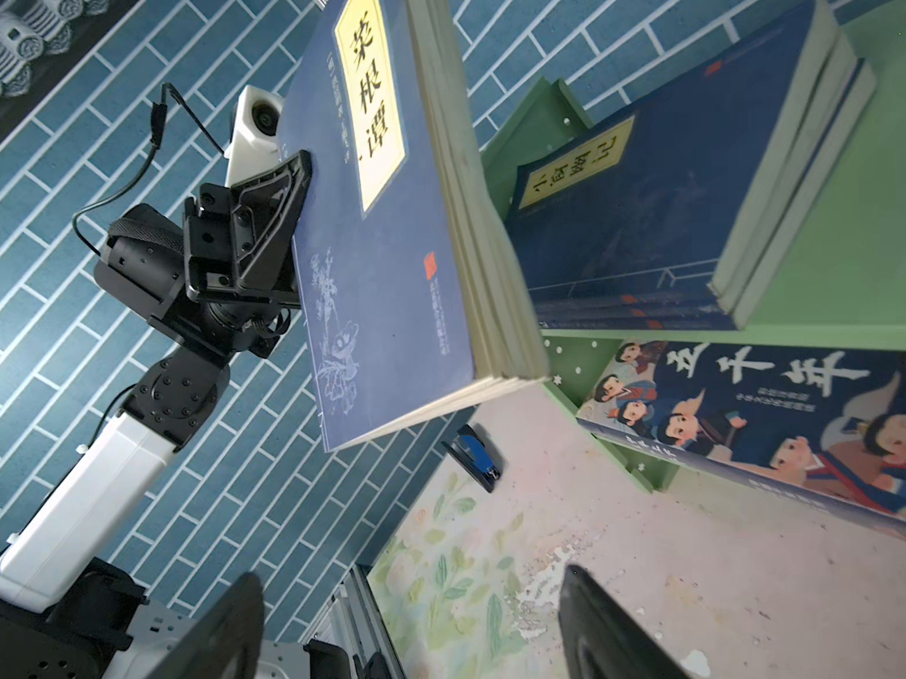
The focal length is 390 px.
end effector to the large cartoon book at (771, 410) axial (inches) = 5.7
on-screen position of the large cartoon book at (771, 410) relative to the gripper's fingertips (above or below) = above
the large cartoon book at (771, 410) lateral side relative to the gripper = right
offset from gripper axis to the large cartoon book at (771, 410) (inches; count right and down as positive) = [9.2, 1.9]
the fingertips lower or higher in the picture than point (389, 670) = higher
